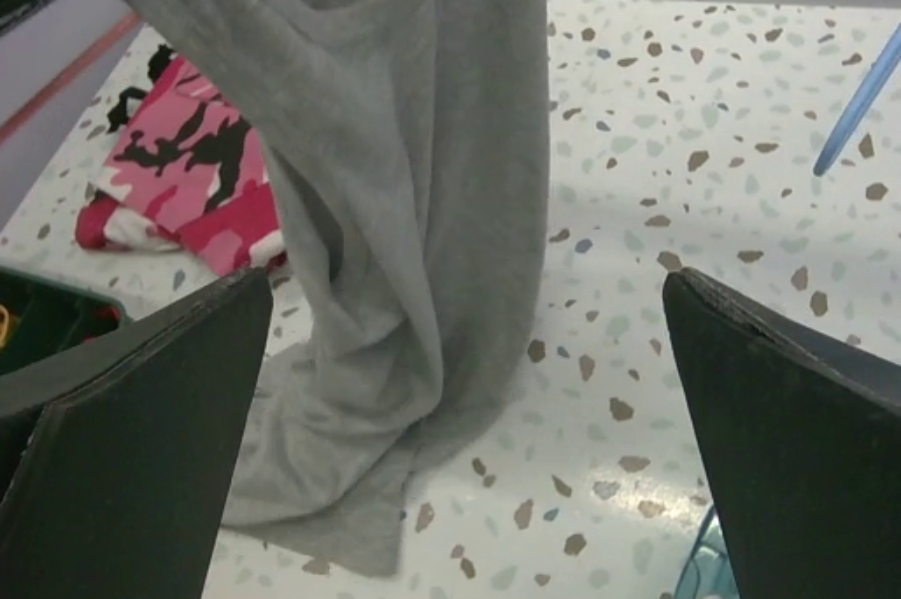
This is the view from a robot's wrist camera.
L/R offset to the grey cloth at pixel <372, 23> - Left 38 millimetres.
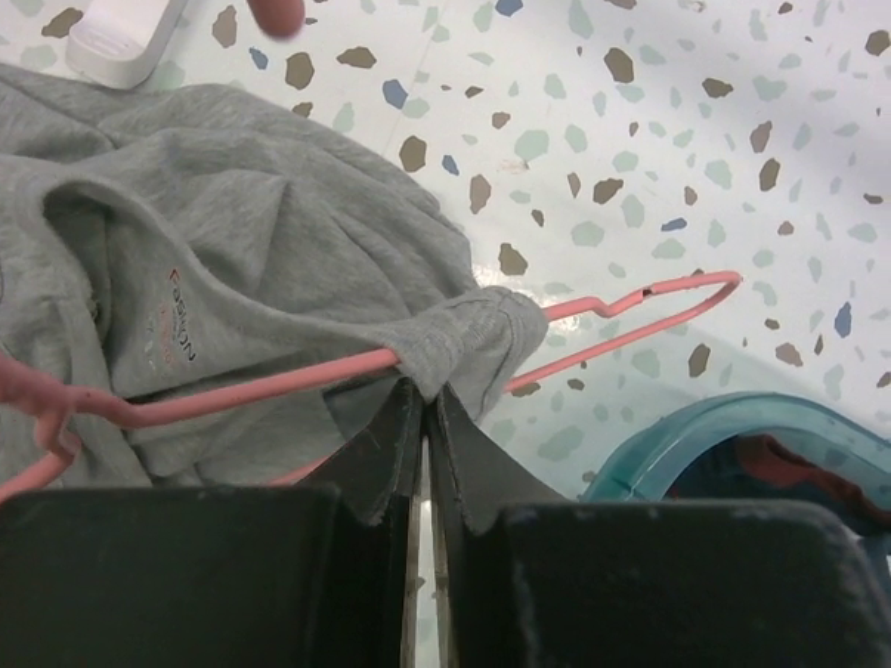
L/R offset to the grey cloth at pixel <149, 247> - Left 96 millimetres.
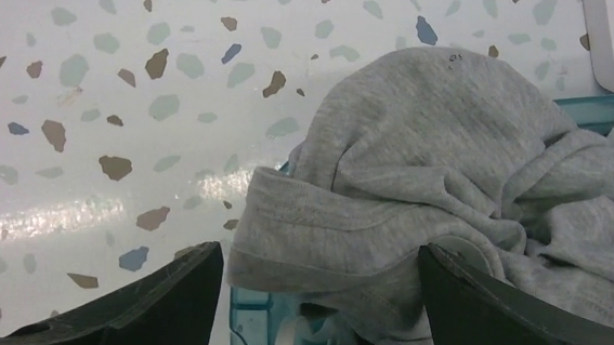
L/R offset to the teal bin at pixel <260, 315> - Left 25 millimetres.
